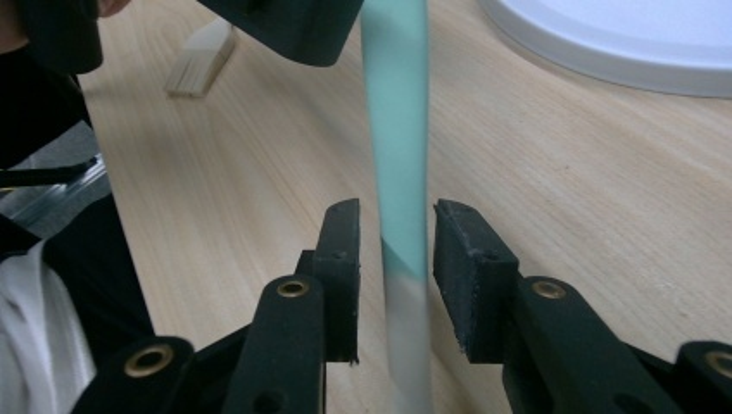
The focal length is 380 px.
Question: Next: depth of the point at (180, 330) minus depth of the point at (387, 380).
Answer: Depth-wise, the point at (180, 330) exceeds the point at (387, 380) by 1.2 inches.

Question: What's the camera's distance to the point at (522, 338)?
Answer: Judging by eye, the point at (522, 338) is 2.5 inches from the camera.

Question: Could you check which is nearer to the camera, the point at (636, 181) or the point at (111, 64)?
Answer: Of the point at (636, 181) and the point at (111, 64), the shallower in depth is the point at (636, 181).

Question: Which one's further back, the point at (75, 200) or the point at (242, 180)?
Answer: Between the point at (75, 200) and the point at (242, 180), the object deeper in the scene is the point at (75, 200).

Question: Using depth, how far is the point at (522, 338) from the point at (75, 200)?
Answer: Measured in 3D, the distance from the point at (522, 338) to the point at (75, 200) is 56.5 inches.

Question: I'm wondering how far the point at (242, 180) is from the point at (111, 64).
Answer: The distance of the point at (111, 64) from the point at (242, 180) is about 6.5 inches.

